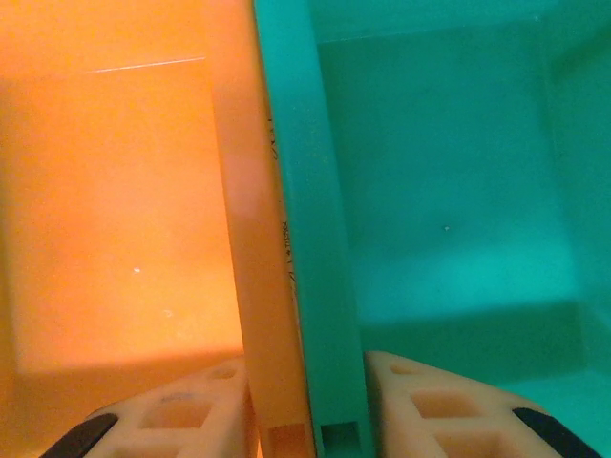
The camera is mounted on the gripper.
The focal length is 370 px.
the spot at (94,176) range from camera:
5.5 inches.
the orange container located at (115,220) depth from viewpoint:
5.5 inches.
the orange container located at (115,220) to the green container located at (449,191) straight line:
5.0 inches.
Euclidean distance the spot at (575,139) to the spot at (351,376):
5.2 inches.
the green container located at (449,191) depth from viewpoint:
5.5 inches.
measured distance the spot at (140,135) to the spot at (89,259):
2.0 inches.
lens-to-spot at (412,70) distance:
5.6 inches.
